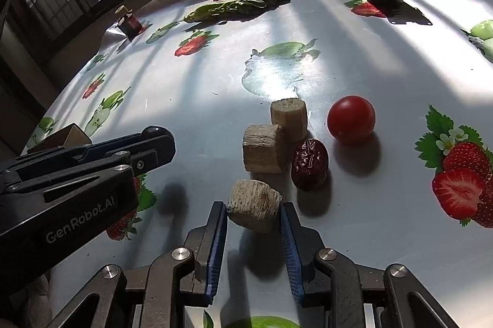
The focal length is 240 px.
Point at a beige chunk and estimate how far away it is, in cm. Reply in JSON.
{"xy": [253, 203], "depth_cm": 11.1}
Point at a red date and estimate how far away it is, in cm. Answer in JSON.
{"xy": [311, 159], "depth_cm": 12.7}
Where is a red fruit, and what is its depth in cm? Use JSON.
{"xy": [451, 182], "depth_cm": 10.1}
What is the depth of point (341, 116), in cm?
13.2
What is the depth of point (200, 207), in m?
0.153
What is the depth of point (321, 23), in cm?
25.1
